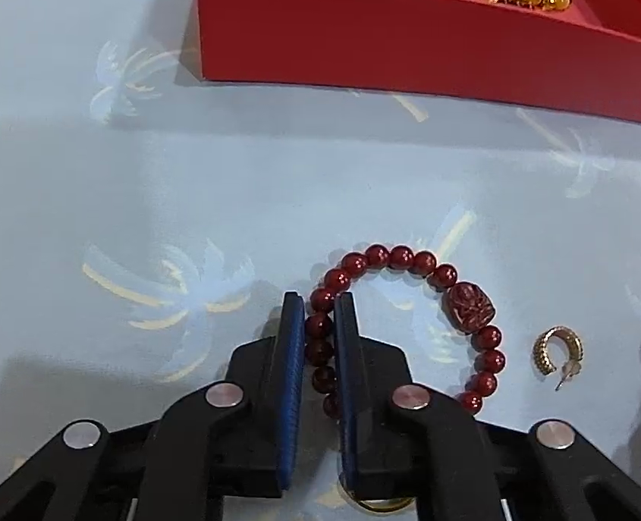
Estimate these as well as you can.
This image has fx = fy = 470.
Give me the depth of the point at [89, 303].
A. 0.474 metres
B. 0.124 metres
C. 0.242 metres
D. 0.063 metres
B
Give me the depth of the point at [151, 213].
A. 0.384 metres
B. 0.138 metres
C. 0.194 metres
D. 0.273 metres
B
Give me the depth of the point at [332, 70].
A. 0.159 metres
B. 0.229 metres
A
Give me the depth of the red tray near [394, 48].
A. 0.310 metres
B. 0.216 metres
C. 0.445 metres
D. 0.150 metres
D
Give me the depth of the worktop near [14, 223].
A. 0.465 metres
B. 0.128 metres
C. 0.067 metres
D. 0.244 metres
B
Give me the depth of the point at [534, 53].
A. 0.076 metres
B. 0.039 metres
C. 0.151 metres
C
